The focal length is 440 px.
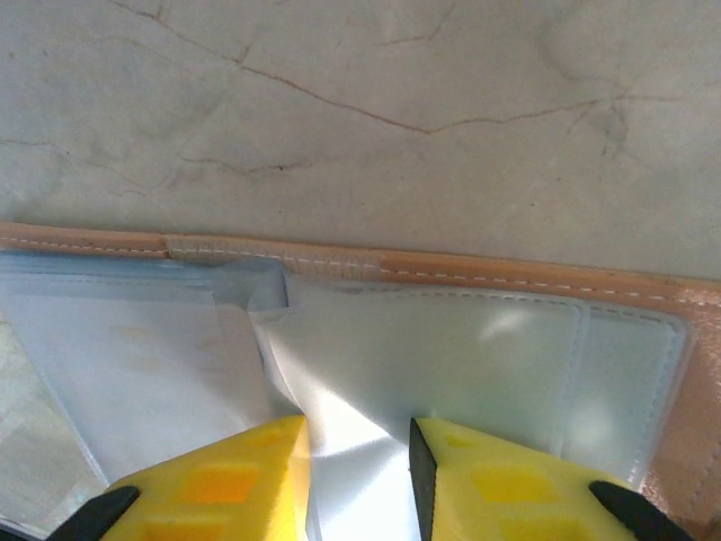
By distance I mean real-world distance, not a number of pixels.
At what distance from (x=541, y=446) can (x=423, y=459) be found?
25mm

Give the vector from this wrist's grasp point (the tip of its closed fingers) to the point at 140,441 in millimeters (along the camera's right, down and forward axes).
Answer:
(-60, 11, 26)

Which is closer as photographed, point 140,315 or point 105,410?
point 140,315

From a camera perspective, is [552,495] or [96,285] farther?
[96,285]

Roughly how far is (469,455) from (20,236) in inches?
4.43

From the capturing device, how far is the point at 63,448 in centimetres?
16.5

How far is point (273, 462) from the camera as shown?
0.07 meters

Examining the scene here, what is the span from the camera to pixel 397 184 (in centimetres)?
6.9

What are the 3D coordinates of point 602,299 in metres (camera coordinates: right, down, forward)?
(0.038, 0.004, 0.067)

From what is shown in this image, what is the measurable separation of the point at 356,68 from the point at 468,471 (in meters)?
0.06

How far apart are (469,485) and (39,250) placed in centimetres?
10.8

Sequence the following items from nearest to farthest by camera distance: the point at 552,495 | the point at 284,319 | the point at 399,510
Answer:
the point at 552,495 < the point at 284,319 < the point at 399,510

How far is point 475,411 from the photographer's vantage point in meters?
0.09

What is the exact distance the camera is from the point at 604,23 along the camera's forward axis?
0.165 ft

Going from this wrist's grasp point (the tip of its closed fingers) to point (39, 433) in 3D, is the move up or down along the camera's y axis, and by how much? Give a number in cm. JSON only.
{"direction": "down", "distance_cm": 2.6}

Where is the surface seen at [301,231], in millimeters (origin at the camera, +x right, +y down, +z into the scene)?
(-10, -7, 79)

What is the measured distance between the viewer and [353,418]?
95 millimetres

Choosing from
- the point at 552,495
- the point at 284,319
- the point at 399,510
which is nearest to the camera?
the point at 552,495

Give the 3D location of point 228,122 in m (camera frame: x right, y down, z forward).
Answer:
(-0.021, -0.025, 0.072)

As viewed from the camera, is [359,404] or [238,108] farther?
[359,404]

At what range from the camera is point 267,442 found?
0.08 m

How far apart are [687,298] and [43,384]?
0.571 feet

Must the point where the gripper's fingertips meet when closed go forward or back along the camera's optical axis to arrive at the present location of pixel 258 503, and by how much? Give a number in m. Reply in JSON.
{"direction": "back", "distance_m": 0.034}

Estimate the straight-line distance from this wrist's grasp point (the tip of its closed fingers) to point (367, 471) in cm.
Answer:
1.6

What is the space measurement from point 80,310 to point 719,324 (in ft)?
0.40

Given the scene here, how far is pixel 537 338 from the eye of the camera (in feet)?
0.24

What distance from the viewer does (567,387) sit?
0.08m
